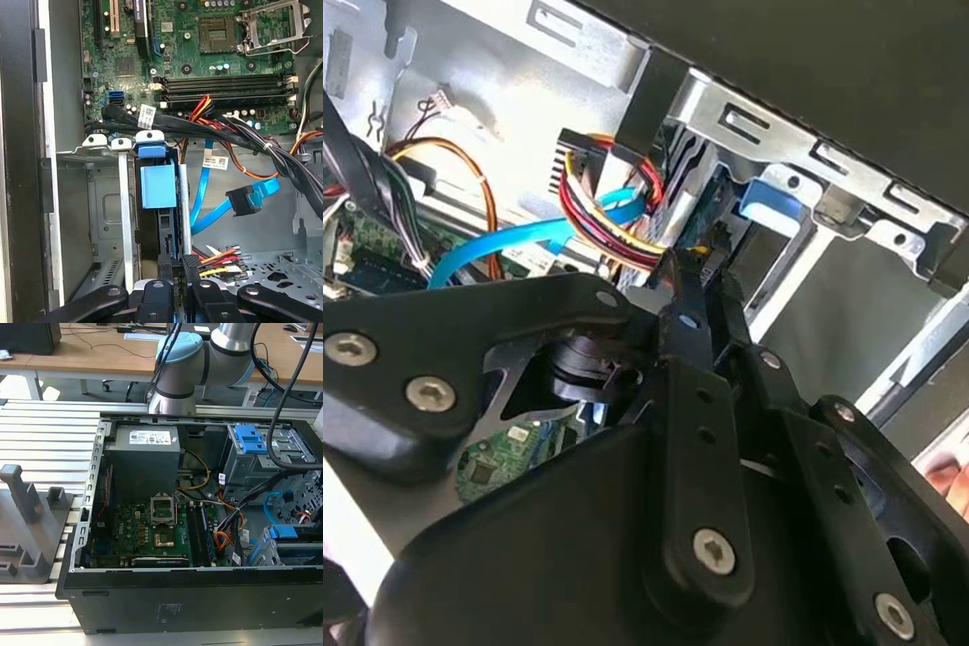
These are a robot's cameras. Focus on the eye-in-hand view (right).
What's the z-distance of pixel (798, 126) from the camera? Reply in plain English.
Seen from the camera, pixel (798, 126) lies at a depth of 12.3 centimeters.
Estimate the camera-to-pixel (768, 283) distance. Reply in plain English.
From where the picture was taken, pixel (768, 283) is about 16.4 centimeters away.
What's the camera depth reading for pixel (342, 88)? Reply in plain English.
The distance from the camera to pixel (342, 88) is 22.6 centimeters.
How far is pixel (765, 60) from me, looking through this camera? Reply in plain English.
Pixel (765, 60) is at a depth of 11.2 centimeters.
